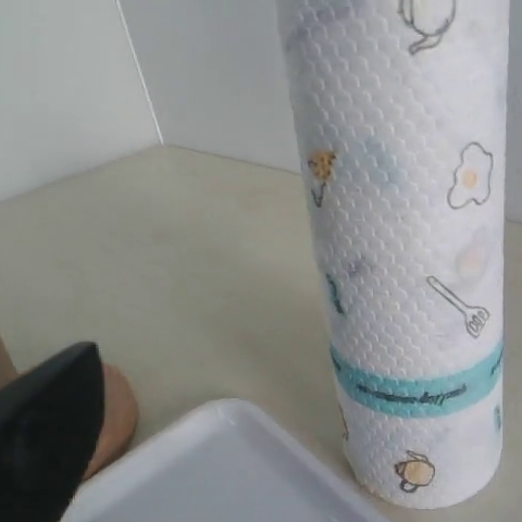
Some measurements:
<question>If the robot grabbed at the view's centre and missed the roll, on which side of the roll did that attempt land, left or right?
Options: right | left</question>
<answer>left</answer>
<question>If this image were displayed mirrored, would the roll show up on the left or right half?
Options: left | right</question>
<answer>left</answer>
